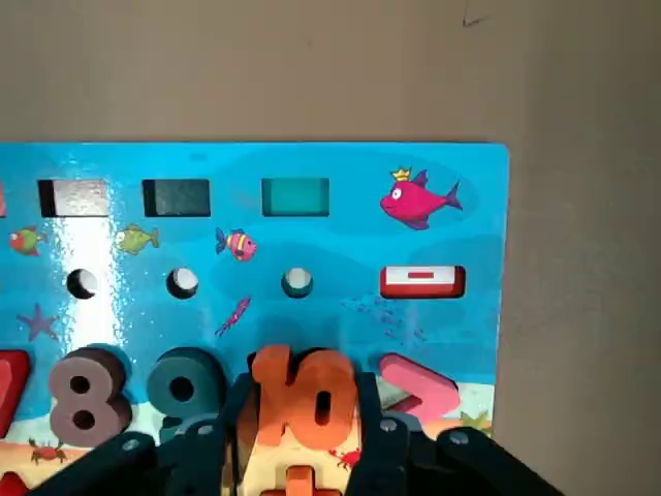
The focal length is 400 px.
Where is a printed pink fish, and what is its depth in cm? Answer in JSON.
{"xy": [240, 243], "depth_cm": 15.5}
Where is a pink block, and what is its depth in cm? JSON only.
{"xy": [432, 400], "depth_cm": 16.0}
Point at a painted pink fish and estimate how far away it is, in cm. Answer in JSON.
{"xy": [409, 204], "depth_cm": 15.4}
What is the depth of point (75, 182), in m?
0.15
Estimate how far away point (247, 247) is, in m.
0.15
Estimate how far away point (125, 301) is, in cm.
15.7
